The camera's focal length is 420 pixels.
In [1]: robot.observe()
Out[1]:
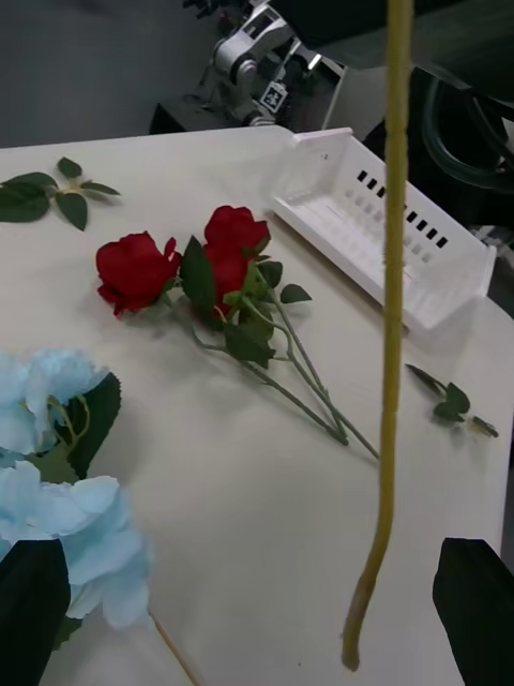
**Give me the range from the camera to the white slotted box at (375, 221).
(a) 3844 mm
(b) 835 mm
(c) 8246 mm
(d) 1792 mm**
b

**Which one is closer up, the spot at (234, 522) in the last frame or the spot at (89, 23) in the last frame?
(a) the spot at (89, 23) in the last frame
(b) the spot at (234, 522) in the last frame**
b

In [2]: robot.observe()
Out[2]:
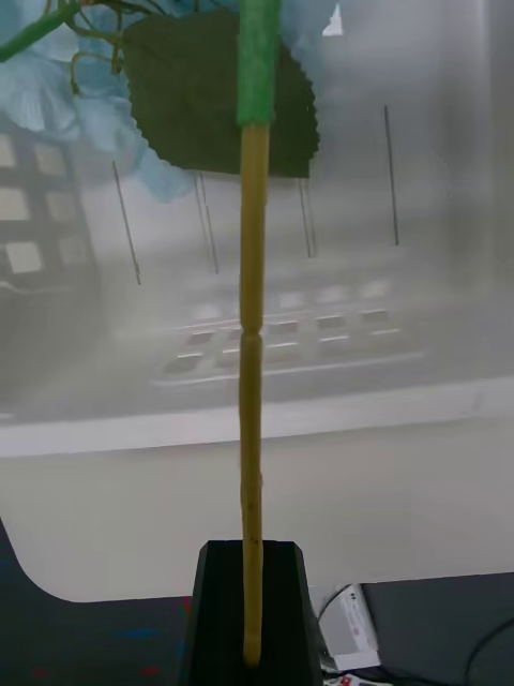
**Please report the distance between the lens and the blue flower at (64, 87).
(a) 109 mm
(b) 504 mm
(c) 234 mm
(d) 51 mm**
c

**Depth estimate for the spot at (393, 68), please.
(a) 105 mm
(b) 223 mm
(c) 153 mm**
b

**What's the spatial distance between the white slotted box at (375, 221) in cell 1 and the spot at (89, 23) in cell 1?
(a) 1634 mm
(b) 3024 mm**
b

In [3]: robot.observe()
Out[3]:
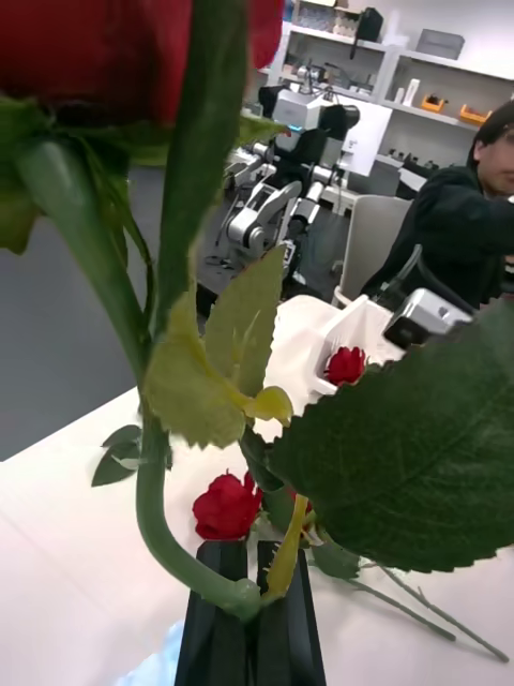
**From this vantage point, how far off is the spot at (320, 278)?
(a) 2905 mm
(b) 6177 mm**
a

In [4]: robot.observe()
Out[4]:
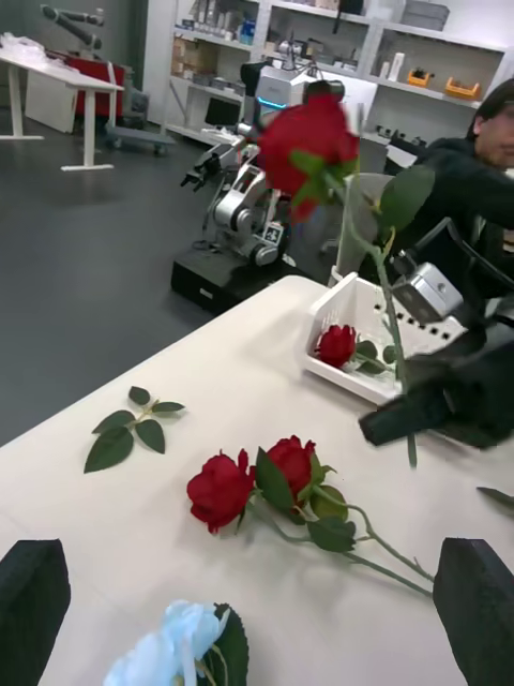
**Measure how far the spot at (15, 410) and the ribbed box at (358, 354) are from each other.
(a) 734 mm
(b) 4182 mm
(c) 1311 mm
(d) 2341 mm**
c

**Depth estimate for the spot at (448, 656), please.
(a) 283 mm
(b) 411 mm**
b

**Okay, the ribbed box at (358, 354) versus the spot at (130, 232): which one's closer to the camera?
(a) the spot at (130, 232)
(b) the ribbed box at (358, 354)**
b

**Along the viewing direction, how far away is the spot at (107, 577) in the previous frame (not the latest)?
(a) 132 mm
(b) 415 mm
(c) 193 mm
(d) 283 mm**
b

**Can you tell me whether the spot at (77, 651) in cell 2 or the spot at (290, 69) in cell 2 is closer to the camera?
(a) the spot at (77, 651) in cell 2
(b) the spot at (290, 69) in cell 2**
b

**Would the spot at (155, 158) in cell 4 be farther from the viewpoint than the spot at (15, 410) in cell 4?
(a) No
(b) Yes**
b

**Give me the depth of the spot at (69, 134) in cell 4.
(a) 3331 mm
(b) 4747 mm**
b

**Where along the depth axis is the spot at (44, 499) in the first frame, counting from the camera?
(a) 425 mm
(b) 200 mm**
b

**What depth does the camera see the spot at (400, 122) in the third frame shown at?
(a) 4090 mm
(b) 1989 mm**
a

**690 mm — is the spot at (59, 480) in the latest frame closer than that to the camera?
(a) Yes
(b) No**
a

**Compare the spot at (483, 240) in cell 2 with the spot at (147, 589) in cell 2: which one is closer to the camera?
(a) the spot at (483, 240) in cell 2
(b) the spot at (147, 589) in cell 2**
a

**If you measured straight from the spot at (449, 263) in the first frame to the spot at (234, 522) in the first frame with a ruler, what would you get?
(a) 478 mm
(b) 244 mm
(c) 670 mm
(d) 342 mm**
c

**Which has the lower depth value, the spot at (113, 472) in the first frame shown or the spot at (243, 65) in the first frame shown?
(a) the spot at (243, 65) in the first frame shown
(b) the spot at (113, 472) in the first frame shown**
b

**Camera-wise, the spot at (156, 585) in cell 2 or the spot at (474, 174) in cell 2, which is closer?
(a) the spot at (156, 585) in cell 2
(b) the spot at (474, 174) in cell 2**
b

